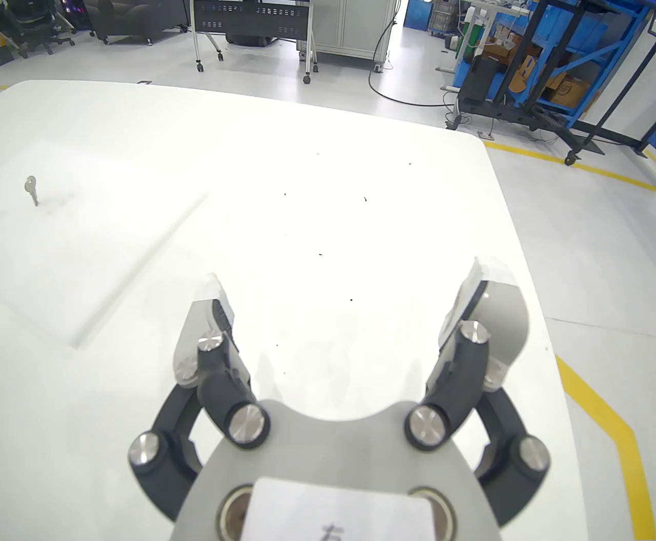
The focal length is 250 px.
Of pixel (544, 339) and pixel (167, 371), the one with the larger depth is pixel (544, 339).
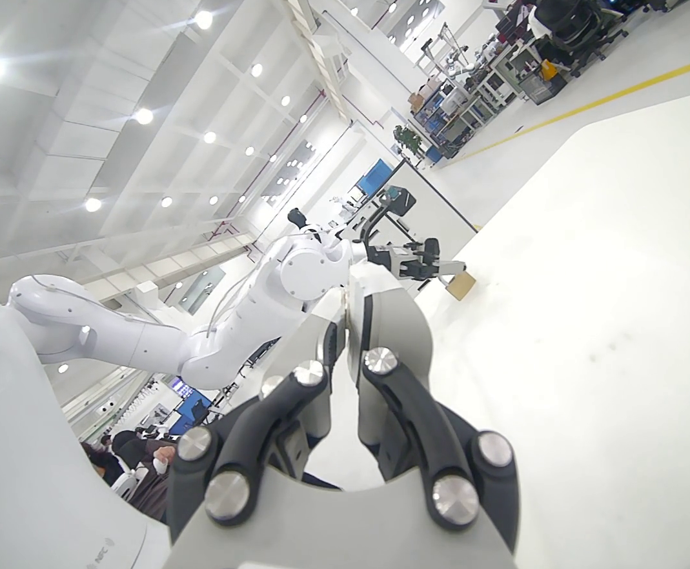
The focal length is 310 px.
Of pixel (448, 240) and pixel (619, 428), the one with the larger depth is pixel (448, 240).
